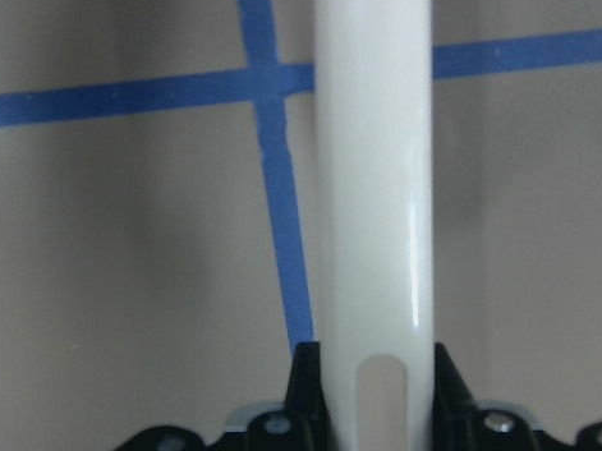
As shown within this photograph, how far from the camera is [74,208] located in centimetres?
20.3

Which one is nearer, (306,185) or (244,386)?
(306,185)

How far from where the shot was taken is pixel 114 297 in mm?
218

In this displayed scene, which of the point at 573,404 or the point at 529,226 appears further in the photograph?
the point at 573,404

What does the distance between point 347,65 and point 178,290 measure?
0.117 metres

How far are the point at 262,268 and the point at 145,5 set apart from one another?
0.093 meters

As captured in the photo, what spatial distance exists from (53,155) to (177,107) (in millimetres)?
43

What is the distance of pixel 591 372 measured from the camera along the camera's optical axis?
234 millimetres

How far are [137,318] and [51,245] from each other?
39mm

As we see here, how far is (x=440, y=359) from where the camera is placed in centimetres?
14.5

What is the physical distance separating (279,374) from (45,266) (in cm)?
9.4

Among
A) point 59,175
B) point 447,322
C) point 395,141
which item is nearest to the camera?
point 395,141

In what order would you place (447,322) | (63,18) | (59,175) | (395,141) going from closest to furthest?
(395,141)
(63,18)
(59,175)
(447,322)

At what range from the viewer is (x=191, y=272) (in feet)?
0.702

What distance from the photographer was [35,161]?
196 mm

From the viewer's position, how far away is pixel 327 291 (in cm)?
13.9

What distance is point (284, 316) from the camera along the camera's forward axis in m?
0.222

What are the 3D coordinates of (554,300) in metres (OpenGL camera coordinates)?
(0.095, -0.028, -0.220)

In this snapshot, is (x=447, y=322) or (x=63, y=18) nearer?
(x=63, y=18)

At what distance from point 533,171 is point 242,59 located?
10.3cm

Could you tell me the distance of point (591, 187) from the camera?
7.93 inches

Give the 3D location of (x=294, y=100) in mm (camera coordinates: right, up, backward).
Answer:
(-2, 39, -189)

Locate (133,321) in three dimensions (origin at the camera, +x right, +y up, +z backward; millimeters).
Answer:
(-61, -35, -222)
